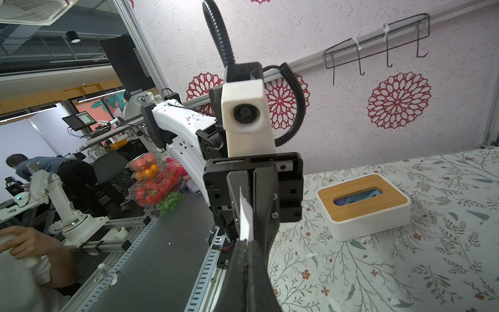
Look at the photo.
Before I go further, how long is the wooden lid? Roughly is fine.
17cm
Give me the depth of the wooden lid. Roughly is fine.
40cm
